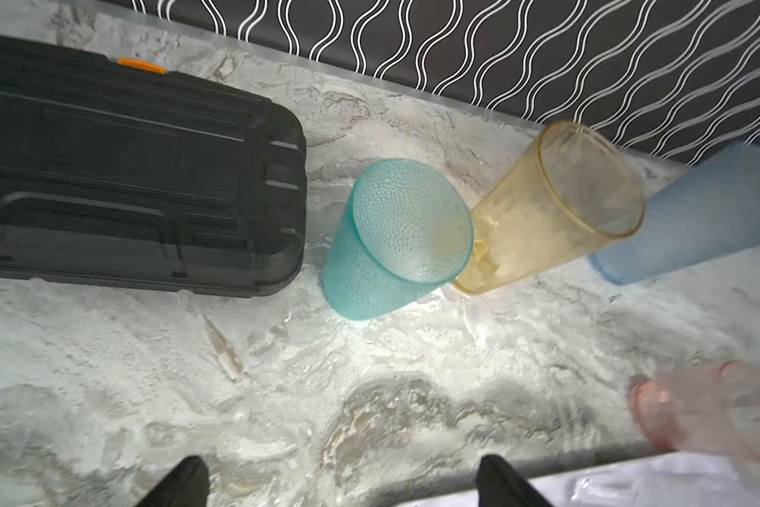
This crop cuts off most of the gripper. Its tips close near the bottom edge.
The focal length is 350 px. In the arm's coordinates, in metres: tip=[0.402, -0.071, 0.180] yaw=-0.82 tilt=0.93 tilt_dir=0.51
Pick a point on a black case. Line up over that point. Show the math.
Black case: at (47, 162)
Spot straight below the gripper: (271, 459)
Offset right in the image ≈ -0.149 m
Offset up in the image ≈ 0.148 m
Image right, in the arm's axes = (cos(yaw), sin(yaw)) = (cos(-0.82), sin(-0.82)) = (0.682, -0.731)
Image up, in the arm's axes = (-sin(yaw), cos(yaw)) = (0.731, 0.682)
Move = offset right · image right + offset up · image up = -0.149 · (0.682, -0.731) + 0.148 · (0.731, 0.682) = (0.007, 0.210) m
Goal = tip + move = (0.402, -0.071) + (0.007, 0.210) = (0.409, 0.139) m
Length of the move = √(0.007² + 0.210²) = 0.210 m
Lined up before the move (within 0.02 m)? 0.210 ≥ 0.02, so no
